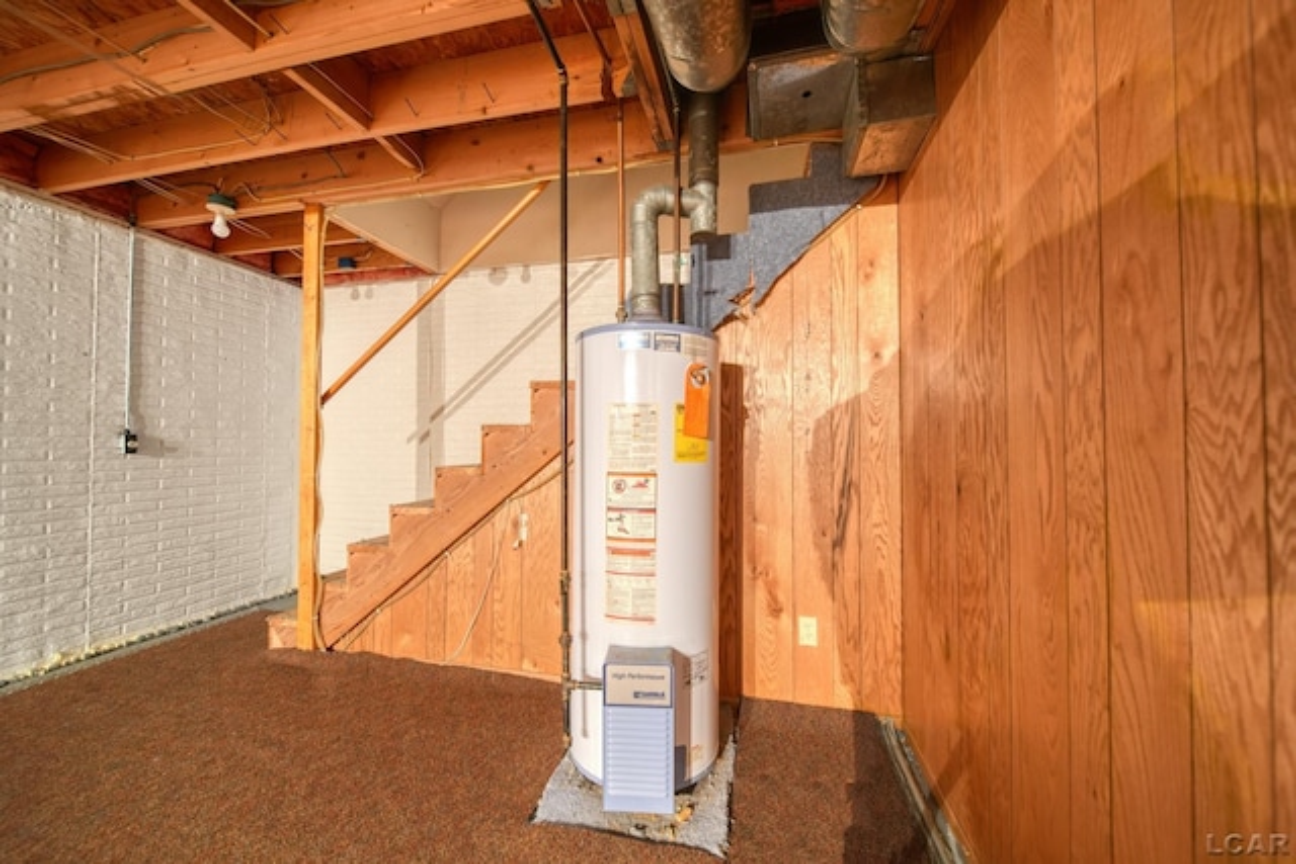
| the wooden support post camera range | 2.42m |
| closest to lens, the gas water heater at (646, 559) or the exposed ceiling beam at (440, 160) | the gas water heater |
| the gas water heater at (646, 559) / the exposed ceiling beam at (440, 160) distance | 1.91m |
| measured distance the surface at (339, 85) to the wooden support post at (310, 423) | 1.35m |
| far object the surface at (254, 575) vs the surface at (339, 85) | the surface at (254, 575) |
